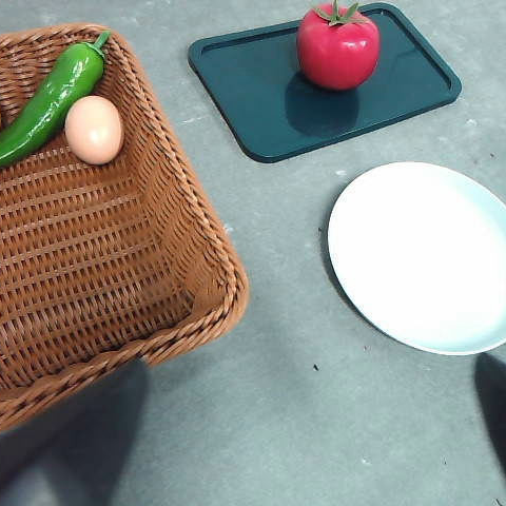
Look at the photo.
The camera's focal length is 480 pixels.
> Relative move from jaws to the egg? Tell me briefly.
168mm left, 29mm up and 274mm forward from the fingertips.
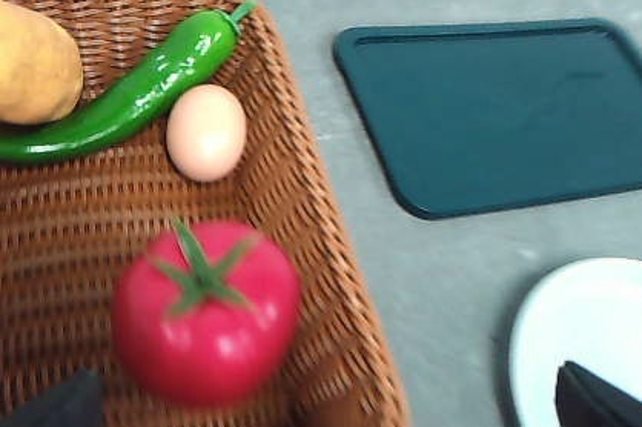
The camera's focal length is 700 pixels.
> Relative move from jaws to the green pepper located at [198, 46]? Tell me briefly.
75mm left, 24mm up and 291mm forward from the fingertips.
